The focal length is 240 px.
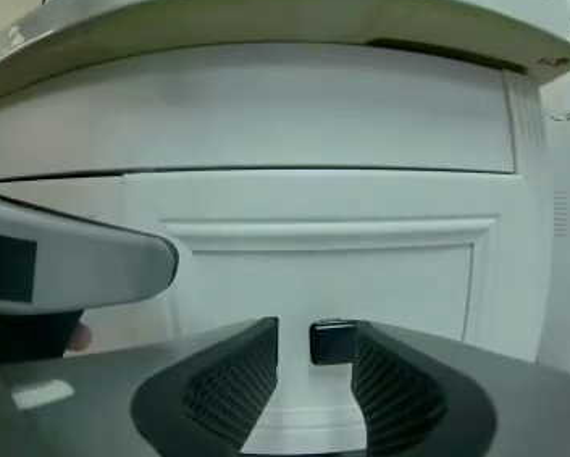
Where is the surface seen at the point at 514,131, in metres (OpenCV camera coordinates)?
(0.183, -0.076, 0.136)

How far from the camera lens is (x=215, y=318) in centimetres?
16.1

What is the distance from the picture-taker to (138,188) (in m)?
0.16

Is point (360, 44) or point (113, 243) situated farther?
point (360, 44)

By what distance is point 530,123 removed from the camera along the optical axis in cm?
13.3

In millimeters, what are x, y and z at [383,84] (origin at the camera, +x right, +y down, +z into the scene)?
(67, -101, 144)

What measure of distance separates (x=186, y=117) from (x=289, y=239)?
0.11 metres

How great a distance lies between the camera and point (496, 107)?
0.446 ft

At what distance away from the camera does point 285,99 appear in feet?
0.49

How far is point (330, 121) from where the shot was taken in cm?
14.9

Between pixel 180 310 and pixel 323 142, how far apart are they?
148 millimetres

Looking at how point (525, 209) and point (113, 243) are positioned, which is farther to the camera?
point (525, 209)

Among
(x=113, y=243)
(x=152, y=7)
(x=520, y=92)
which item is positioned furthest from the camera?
(x=520, y=92)

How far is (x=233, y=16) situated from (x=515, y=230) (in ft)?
0.84

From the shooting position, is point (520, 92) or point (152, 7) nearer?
point (152, 7)

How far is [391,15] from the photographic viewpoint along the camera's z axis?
110mm

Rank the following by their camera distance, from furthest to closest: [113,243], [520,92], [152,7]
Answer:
[520,92] → [152,7] → [113,243]

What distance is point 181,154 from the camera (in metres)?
0.16

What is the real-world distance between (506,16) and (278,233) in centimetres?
21.0

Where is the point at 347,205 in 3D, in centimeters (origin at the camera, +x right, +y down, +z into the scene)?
(3.9, -1.4, 14.7)

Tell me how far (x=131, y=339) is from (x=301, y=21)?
25.5cm

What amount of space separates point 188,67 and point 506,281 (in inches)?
11.50

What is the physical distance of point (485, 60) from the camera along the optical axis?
0.421ft
